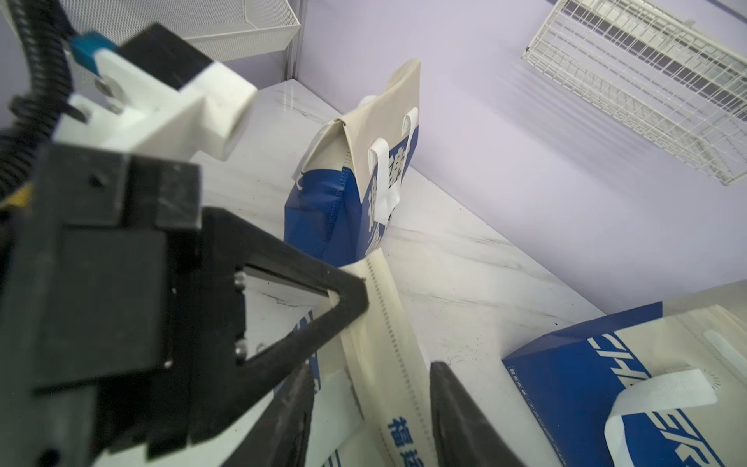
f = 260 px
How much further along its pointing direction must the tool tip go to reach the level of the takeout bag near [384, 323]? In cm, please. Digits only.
3.2

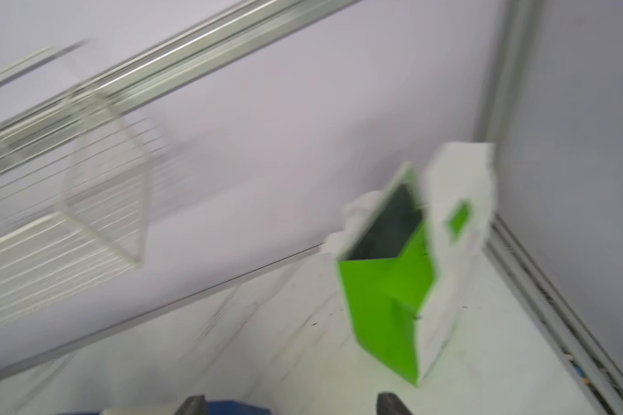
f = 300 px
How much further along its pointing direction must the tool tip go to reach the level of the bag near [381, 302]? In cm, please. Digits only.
17.2

